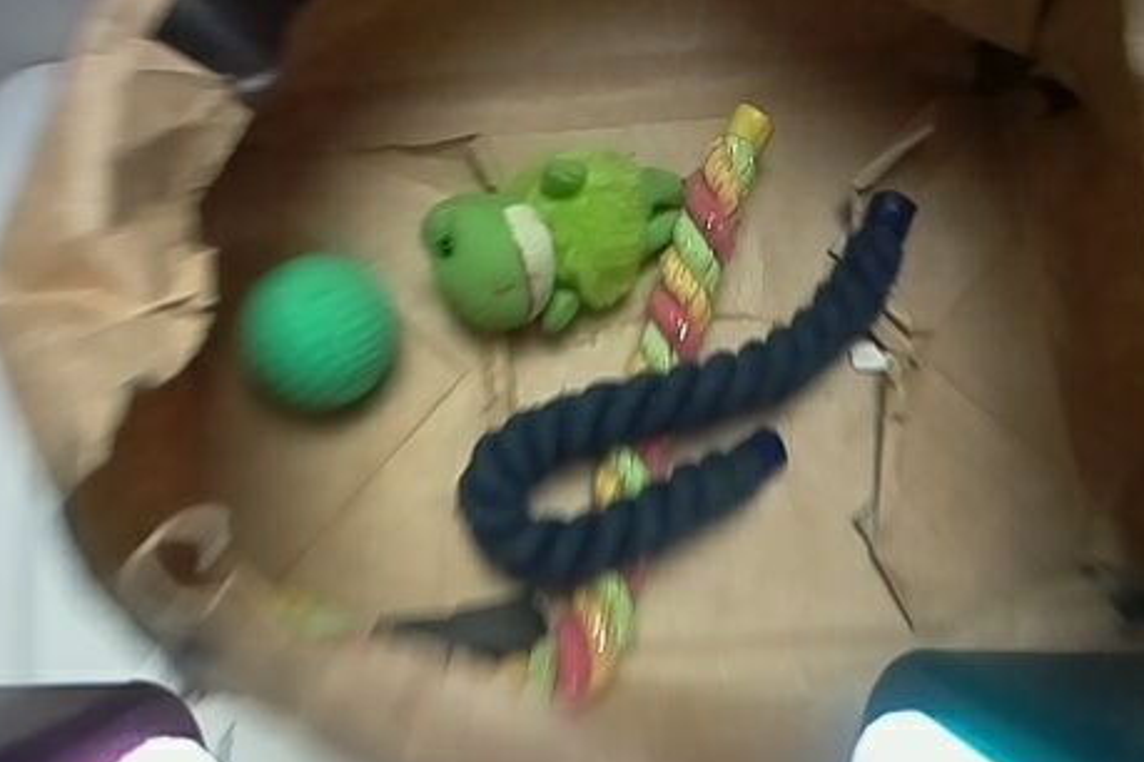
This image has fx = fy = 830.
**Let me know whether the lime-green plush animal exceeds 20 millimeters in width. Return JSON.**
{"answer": true}

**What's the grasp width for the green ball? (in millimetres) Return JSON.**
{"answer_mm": 40}

